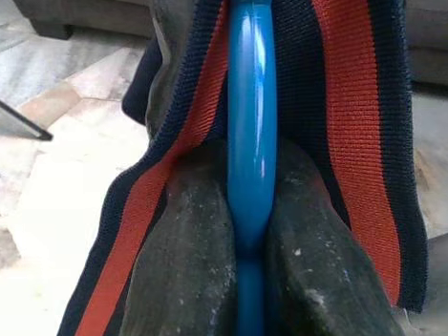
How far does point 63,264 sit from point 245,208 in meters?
0.874

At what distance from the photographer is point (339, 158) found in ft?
0.315

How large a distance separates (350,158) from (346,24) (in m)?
0.031

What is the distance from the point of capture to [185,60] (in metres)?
0.081

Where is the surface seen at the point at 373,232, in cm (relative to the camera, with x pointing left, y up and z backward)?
(-3.9, -1.7, -10.2)

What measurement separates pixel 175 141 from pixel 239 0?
0.112ft

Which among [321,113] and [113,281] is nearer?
[321,113]

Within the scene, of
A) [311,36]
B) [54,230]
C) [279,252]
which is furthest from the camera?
[54,230]

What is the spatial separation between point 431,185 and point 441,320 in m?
0.855

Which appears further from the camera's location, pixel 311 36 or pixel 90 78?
pixel 90 78

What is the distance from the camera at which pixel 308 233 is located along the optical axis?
0.063 metres

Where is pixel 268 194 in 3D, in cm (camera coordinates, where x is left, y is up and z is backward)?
(-0.8, -0.5, -7.1)

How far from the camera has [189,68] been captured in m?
0.081

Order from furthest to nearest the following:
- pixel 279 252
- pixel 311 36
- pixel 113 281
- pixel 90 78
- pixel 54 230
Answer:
pixel 90 78 → pixel 54 230 → pixel 113 281 → pixel 311 36 → pixel 279 252

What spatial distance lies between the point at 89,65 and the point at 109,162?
1.347 ft

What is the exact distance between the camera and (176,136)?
0.293 ft

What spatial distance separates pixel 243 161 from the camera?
0.070m

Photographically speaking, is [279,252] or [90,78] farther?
[90,78]

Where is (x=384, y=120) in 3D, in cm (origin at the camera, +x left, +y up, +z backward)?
(-3.5, 1.1, -8.6)

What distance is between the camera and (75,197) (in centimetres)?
93.4

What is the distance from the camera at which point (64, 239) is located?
873 millimetres

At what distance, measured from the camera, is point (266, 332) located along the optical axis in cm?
6.6

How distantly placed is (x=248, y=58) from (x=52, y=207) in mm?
948
